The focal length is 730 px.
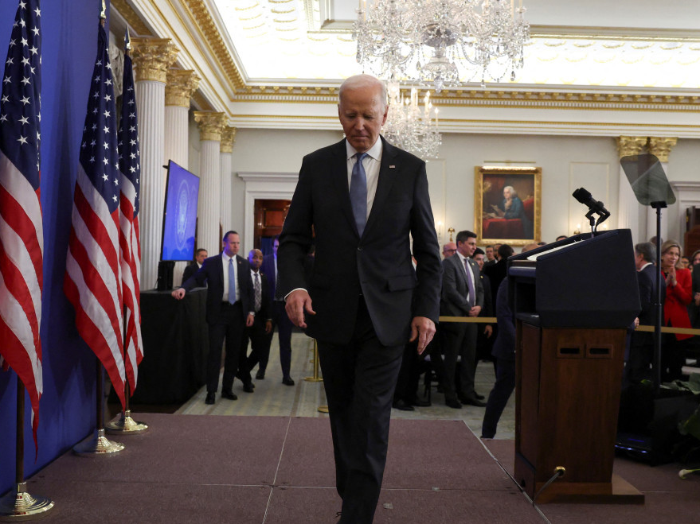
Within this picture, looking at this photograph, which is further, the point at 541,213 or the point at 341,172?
the point at 541,213

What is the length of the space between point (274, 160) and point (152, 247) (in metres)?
6.53

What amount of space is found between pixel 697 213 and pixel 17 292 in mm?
14812

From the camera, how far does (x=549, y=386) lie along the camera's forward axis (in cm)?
300

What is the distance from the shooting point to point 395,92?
10.4m

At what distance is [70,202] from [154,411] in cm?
350

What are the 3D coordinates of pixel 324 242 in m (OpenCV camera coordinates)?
(-0.09, -0.07, 2.48)

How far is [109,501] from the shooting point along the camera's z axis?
9.79ft

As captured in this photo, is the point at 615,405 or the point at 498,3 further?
the point at 498,3

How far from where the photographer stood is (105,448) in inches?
146

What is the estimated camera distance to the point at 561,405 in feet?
9.83

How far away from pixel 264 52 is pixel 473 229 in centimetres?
550

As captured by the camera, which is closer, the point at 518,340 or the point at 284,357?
the point at 518,340

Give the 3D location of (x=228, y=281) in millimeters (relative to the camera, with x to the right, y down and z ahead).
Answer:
(-1197, 196, 7286)

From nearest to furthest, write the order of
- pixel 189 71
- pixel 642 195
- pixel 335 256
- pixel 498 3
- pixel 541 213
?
pixel 335 256 → pixel 642 195 → pixel 498 3 → pixel 189 71 → pixel 541 213

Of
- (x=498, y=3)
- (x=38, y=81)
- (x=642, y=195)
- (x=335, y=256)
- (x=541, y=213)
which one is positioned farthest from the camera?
(x=541, y=213)

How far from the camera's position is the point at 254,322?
25.7 feet

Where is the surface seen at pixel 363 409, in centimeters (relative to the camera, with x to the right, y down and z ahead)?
(5, 48, 236)

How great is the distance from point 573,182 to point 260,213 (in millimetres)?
6643

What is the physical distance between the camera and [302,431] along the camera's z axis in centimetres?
421

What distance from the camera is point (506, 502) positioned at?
9.95 feet

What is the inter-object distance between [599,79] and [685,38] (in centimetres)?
214

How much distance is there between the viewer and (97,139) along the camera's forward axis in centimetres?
358
